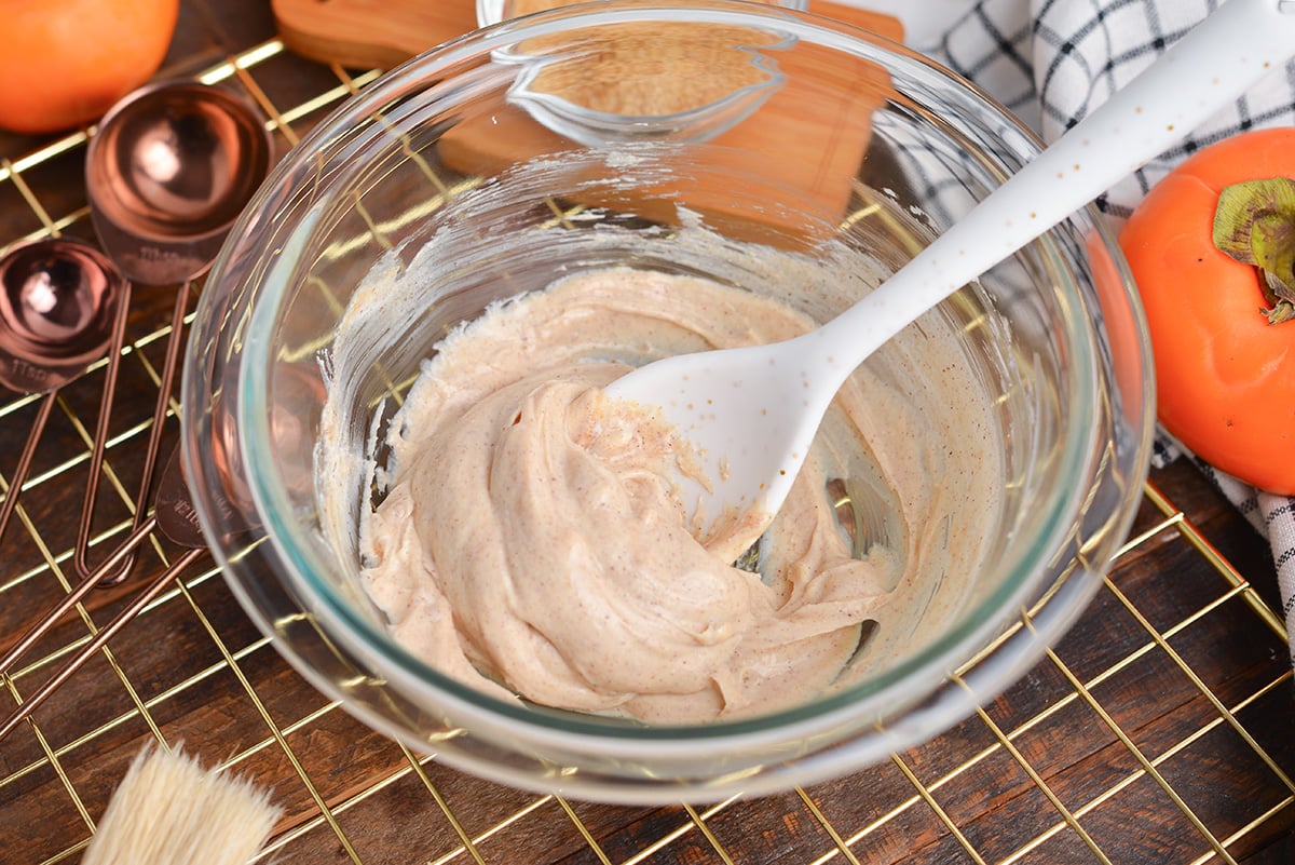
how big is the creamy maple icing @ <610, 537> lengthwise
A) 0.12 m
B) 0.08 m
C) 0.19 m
A) 0.12 m
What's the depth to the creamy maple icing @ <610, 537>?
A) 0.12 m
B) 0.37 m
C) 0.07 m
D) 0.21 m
B) 0.37 m
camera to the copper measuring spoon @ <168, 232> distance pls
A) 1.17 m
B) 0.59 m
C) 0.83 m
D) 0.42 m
D) 0.42 m
